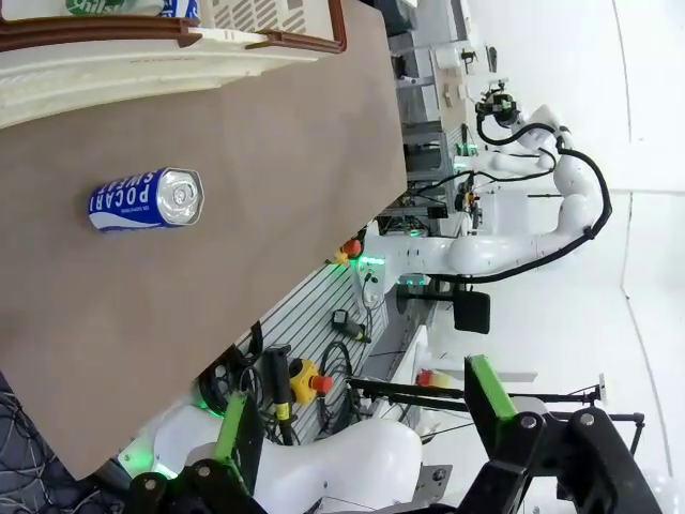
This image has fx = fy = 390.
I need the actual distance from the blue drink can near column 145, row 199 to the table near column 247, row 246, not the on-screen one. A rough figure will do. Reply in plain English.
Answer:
Roughly 12 inches in a straight line.
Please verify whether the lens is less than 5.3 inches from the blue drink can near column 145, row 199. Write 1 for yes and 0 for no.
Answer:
0
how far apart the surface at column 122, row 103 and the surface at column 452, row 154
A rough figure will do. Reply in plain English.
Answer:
Approximately 114 inches.
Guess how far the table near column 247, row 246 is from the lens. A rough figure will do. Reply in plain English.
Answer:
The depth is 23 inches.
